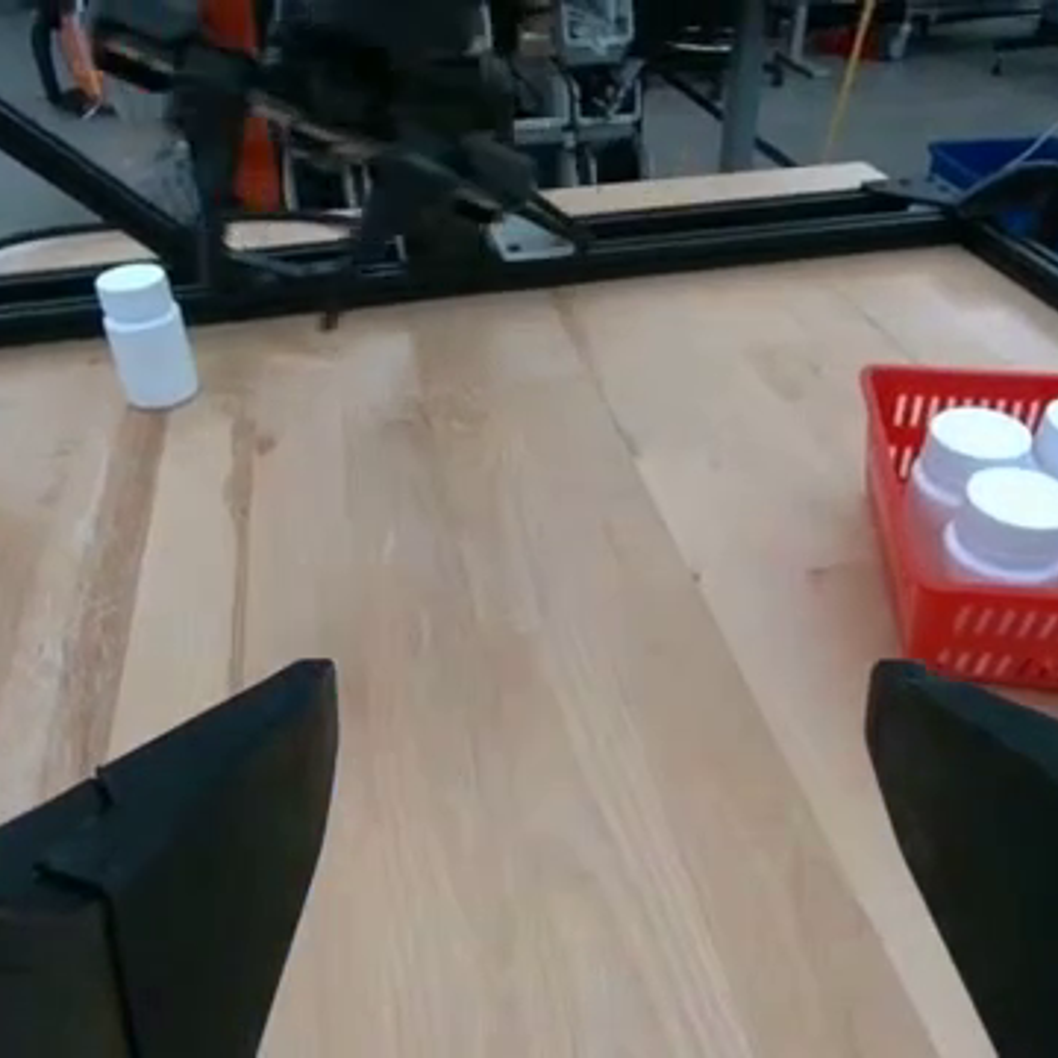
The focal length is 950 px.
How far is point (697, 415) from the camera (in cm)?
50.5
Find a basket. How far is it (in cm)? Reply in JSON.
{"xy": [1027, 636], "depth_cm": 32.8}
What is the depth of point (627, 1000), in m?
0.265
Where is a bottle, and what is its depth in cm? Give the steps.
Location: (145, 327)
Opposite edges: (128, 267), (166, 406)
Size in pixels = √((166 − 128)² + (406 − 267)²) = 144 px
Real size ≈ 7.6 cm
Distance from the camera = focal length × real size / size in pixels = 950 × 7.6 / 144 = 50.1 cm
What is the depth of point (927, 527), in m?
0.350
